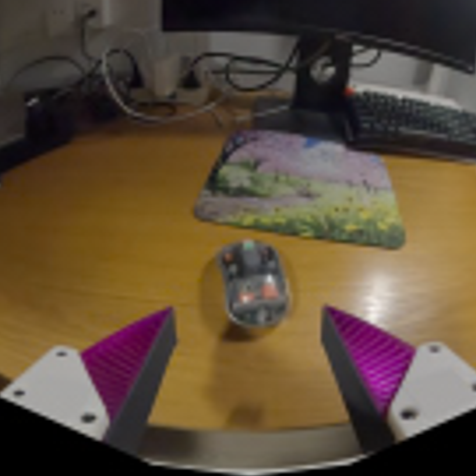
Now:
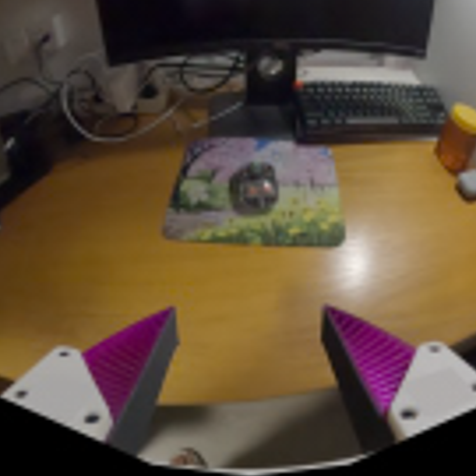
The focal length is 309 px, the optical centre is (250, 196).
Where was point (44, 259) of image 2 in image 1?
[43, 223]
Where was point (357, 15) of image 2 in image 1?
[416, 21]
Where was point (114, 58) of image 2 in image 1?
[169, 25]
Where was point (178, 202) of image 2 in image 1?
[215, 185]
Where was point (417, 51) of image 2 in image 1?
[467, 66]
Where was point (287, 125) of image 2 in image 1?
[336, 131]
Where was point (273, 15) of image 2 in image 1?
[337, 6]
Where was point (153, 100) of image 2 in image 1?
[194, 92]
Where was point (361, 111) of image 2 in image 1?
[412, 123]
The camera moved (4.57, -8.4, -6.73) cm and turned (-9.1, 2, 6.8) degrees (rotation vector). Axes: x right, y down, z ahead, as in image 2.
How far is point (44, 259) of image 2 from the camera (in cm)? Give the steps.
Match in image 1: (43, 223)
Lens distortion: too large to triangulate
Depth ≈ 40.0 cm
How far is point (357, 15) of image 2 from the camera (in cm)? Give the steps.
Match in image 1: (416, 21)
Lens distortion: too large to triangulate
Depth ≈ 41.1 cm
